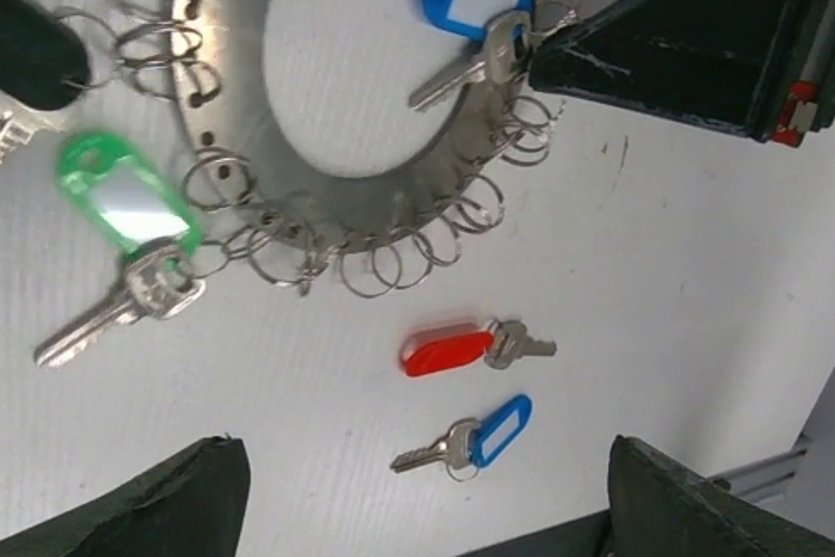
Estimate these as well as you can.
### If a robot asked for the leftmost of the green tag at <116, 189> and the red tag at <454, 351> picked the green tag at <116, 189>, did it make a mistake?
No.

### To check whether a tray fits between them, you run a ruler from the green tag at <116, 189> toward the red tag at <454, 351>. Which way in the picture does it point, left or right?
Right.

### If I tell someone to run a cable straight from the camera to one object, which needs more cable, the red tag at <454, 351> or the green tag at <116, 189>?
The red tag.

